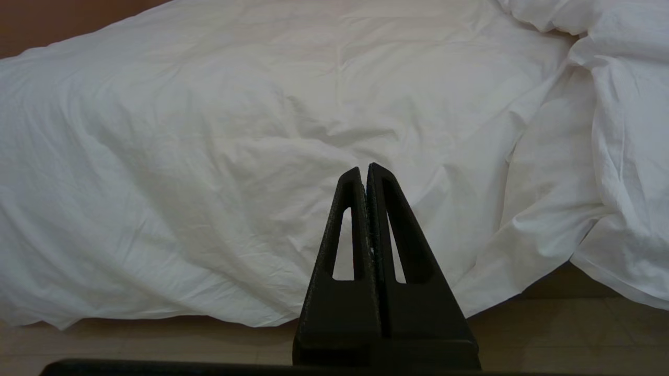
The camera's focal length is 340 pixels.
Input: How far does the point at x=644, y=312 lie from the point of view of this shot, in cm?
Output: 81.0 cm.
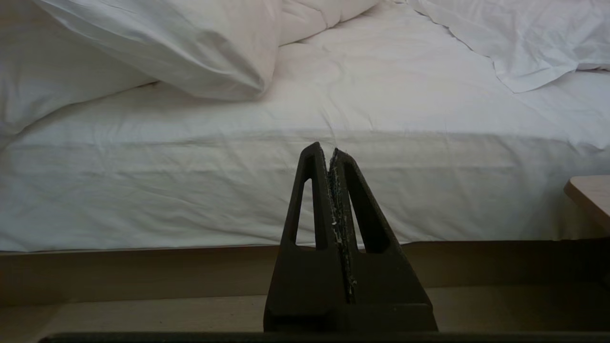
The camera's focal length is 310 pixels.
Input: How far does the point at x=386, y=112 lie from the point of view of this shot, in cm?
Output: 47.9 cm.
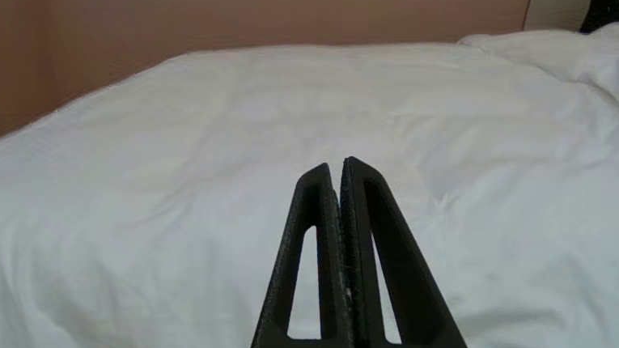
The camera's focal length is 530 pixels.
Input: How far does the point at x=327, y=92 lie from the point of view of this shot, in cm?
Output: 110.2 cm.
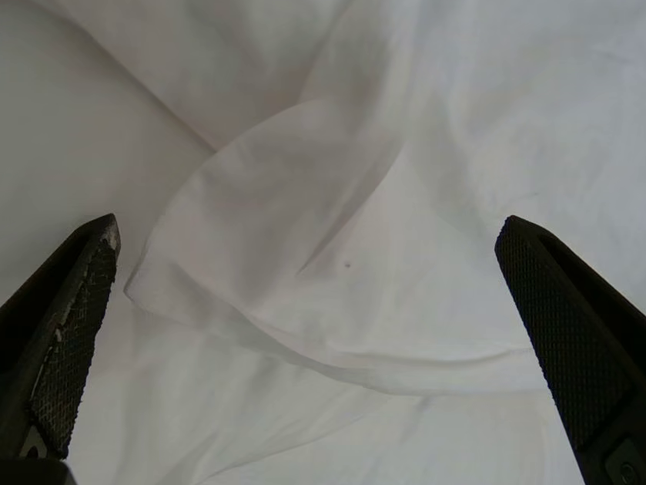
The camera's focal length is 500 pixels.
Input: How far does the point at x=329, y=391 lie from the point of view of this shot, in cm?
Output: 24.2 cm.
